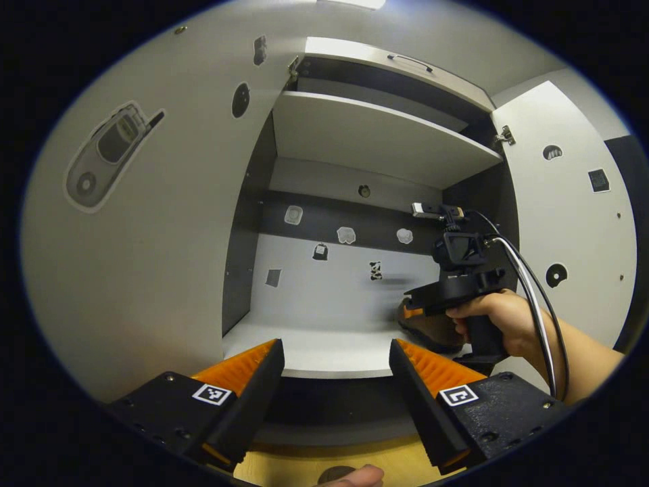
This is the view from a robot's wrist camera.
Looking at the point at column 397, row 203 and the point at column 414, row 358, the camera sits closer to the point at column 414, row 358.
Out of the point at column 256, row 343 and the point at column 421, row 231, closest to the camera is the point at column 256, row 343.
As the crow flies, the point at column 269, row 262 to the point at column 516, row 214 is 544 mm.
Between the point at column 516, row 214 and the point at column 269, row 262, the one lying at greater depth is the point at column 269, row 262.
The distance between the camera and the point at column 329, row 291 comes out to 503 mm.
